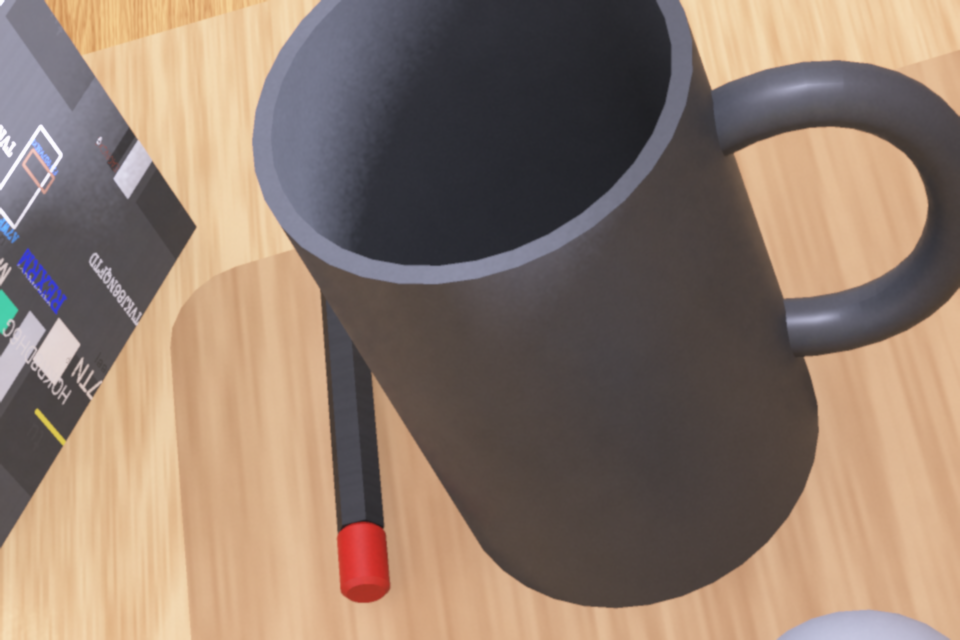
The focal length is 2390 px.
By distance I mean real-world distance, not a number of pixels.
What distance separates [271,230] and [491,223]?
0.08 m

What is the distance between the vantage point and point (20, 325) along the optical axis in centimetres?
44.4

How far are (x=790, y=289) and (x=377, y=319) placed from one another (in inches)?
4.53

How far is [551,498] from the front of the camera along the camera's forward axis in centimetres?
37.9

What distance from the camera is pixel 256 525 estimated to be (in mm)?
442

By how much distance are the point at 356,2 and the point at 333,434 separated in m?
0.10

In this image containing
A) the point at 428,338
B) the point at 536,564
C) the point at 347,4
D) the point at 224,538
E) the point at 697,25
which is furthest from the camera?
the point at 697,25

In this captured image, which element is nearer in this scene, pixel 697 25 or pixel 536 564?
pixel 536 564

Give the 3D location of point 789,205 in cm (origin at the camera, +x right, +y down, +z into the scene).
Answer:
(5.8, -2.1, 44.6)

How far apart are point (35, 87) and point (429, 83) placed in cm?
8.5

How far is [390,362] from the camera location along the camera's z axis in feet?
1.17

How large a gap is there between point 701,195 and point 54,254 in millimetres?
152

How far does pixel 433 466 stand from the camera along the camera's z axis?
0.40 metres

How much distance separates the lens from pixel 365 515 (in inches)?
16.75

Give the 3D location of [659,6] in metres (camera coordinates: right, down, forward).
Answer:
(0.026, -0.045, 0.345)

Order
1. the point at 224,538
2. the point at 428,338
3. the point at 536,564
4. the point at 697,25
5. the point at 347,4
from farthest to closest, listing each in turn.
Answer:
the point at 697,25 → the point at 224,538 → the point at 536,564 → the point at 347,4 → the point at 428,338

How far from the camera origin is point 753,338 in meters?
0.38

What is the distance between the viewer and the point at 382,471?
0.44 meters

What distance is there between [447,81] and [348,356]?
0.08 meters

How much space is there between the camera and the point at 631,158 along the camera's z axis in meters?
0.41

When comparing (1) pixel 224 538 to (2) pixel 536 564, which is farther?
(1) pixel 224 538

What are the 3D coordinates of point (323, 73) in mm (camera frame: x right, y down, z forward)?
(-24, -38, 369)
